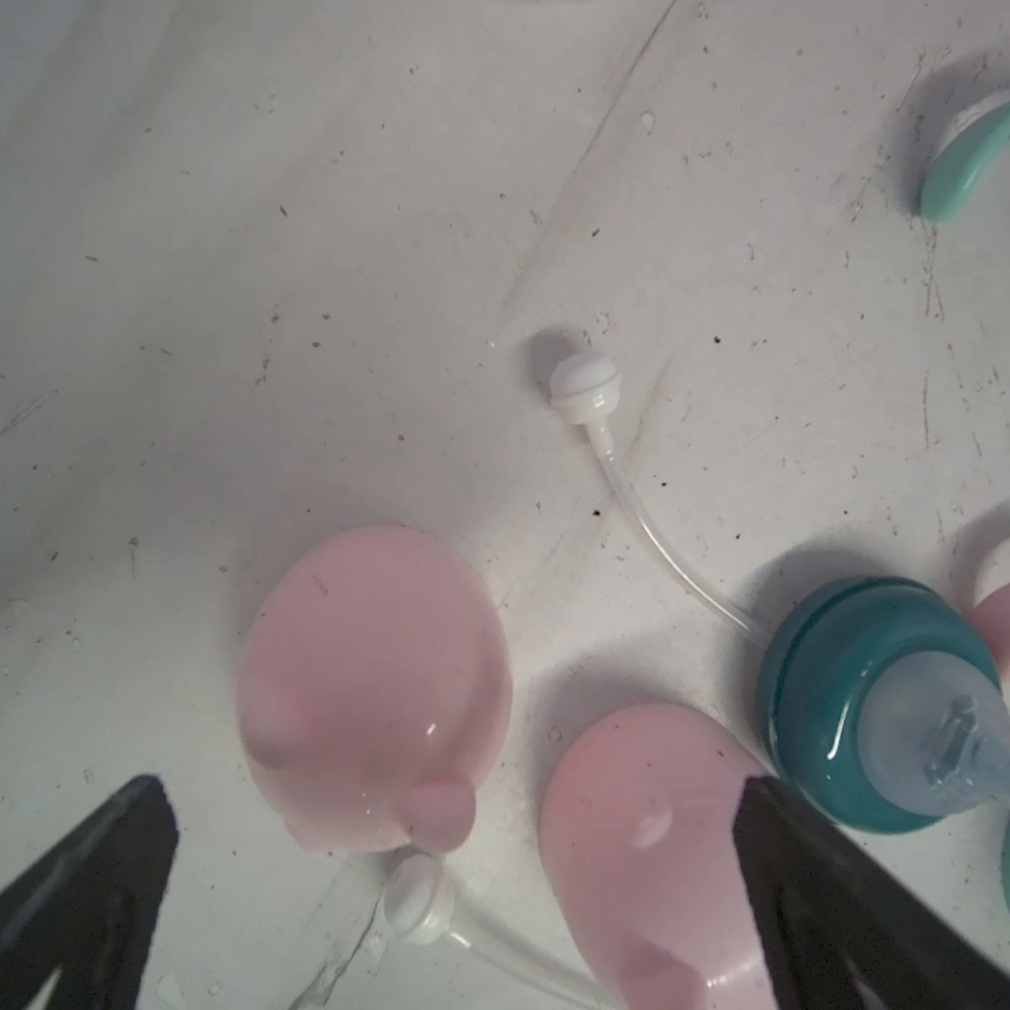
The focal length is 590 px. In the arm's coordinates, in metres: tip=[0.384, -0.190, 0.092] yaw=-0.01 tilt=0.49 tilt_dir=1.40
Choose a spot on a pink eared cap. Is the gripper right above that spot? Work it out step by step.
Pink eared cap: at (367, 687)
Going straight down, the gripper lands at: (454, 734)
Gap right in the picture ≈ -0.018 m
Gap up in the picture ≈ 0.011 m
Picture right, in the arm's axes = (cos(yaw), sin(yaw)) = (cos(-0.01), sin(-0.01)) = (1.000, -0.010)
Picture up, in the arm's axes = (-sin(yaw), cos(yaw)) = (0.010, 1.000)
Move = gap right × picture right + gap up × picture up = -0.018 × (1.000, -0.010) + 0.011 × (0.010, 1.000) = (-0.018, 0.011) m
Target = tip + move = (0.384, -0.190) + (-0.018, 0.011) = (0.366, -0.179) m
Length of the move = √((-0.018)² + 0.011²) = 0.021 m
Lined up (within 0.02 m)? 0.021 ≥ 0.02, so no
